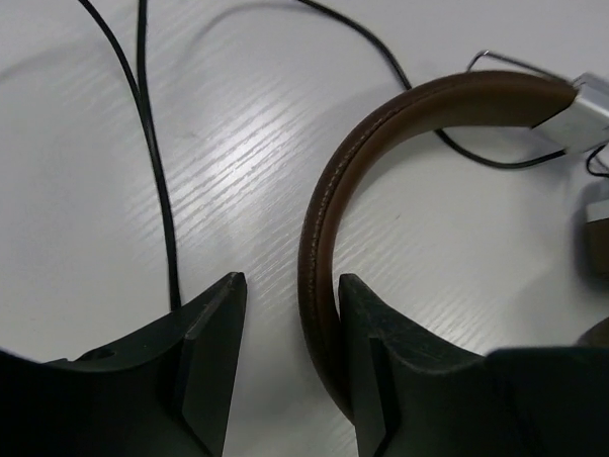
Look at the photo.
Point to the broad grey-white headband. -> not in view
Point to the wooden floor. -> not in view
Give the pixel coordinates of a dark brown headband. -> column 323, row 211
